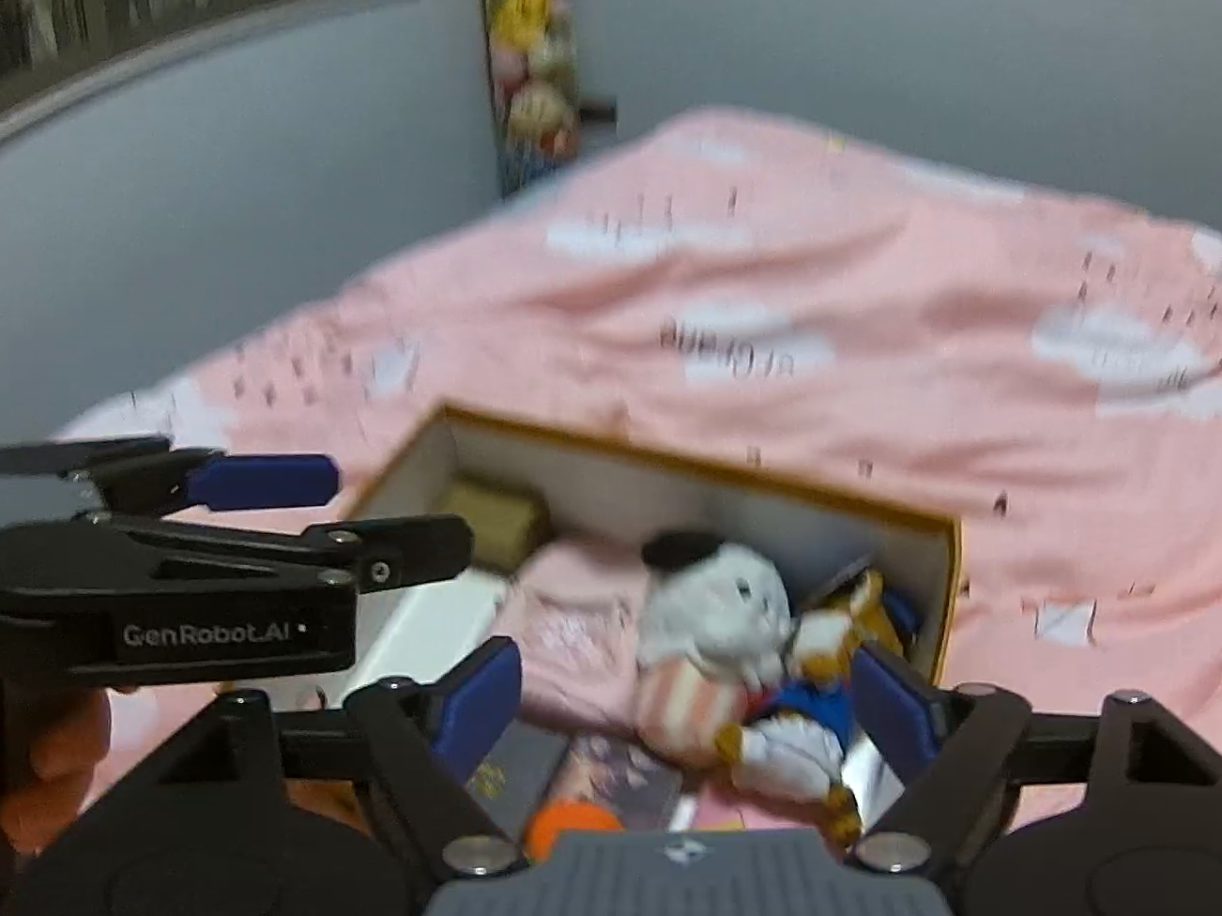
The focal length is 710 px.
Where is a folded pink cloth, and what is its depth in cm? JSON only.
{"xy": [574, 632], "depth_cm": 35.7}
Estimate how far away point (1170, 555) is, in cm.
40.5
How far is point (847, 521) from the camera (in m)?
0.324
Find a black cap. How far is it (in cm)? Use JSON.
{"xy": [680, 550], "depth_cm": 34.0}
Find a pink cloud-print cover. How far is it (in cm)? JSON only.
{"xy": [889, 341], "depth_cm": 56.0}
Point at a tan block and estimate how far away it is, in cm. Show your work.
Location: (499, 514)
Opposite edges: (482, 567), (502, 488)
Apparent size = √((502 - 482)² + (567 - 488)²) = 81 px
Physical size ≈ 4.8 cm
Depth = focal length · physical size / apparent size = 710 · 4.8 / 81 = 42.1 cm
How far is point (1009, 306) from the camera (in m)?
0.565
